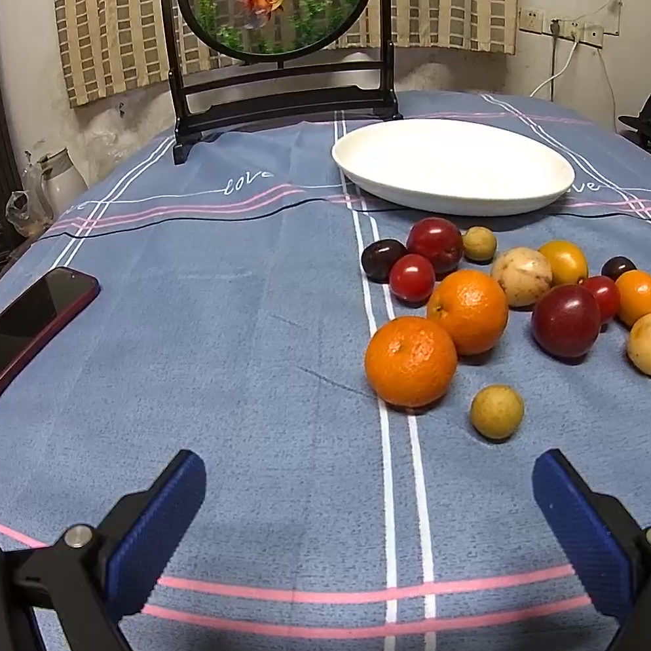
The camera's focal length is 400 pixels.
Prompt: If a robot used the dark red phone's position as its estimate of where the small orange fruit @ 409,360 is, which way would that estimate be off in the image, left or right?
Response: Left

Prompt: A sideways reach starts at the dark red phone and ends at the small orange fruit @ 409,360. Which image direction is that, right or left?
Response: Right

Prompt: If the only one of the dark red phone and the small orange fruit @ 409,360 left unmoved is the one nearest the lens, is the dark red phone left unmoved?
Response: No

